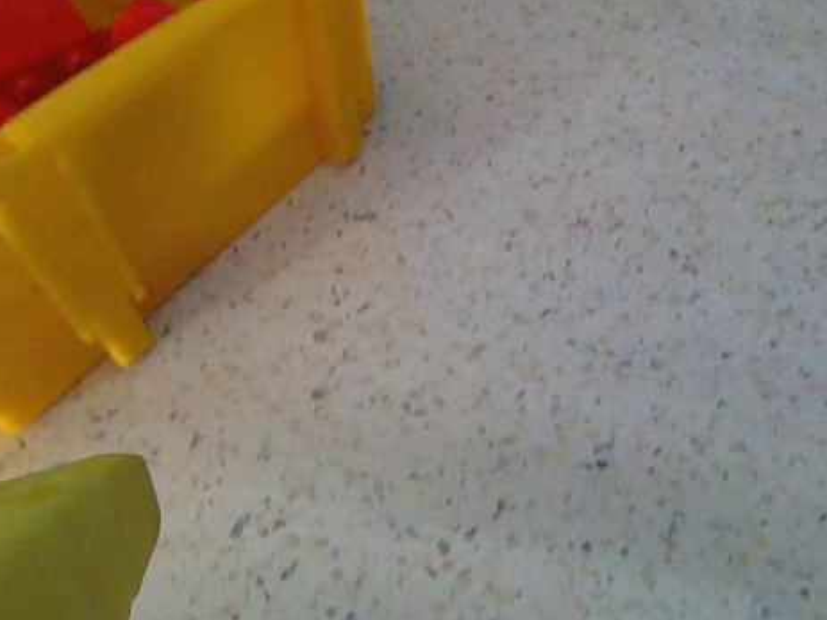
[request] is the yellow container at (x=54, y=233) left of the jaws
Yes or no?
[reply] Yes.
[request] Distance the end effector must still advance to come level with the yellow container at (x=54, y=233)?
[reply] Estimated 2.3 inches.
